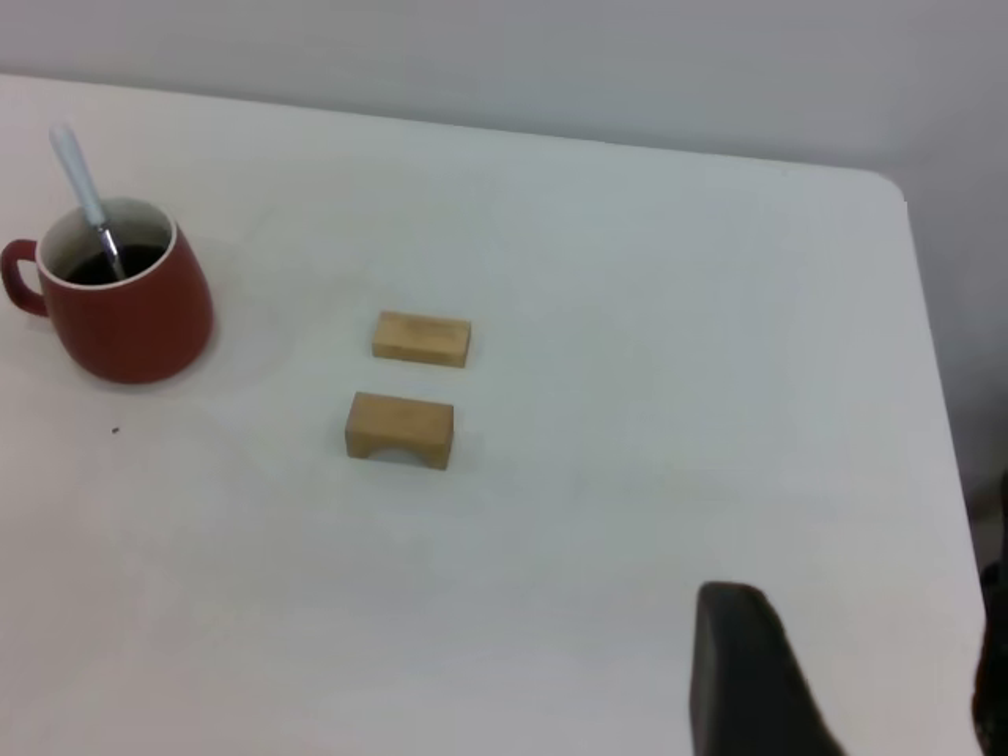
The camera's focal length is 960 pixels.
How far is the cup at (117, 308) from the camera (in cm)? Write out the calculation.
True size ≈ 10.9 cm
Edge pixels: (69, 212), (153, 380)
Apparent size = √((153 − 69)² + (380 − 212)²) = 188 px
Distance = focal length × true size / apparent size = 960 × 10.9 / 188 = 55.7 cm
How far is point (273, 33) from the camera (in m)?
0.732
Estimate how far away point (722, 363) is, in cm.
63.6
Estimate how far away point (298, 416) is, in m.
0.586
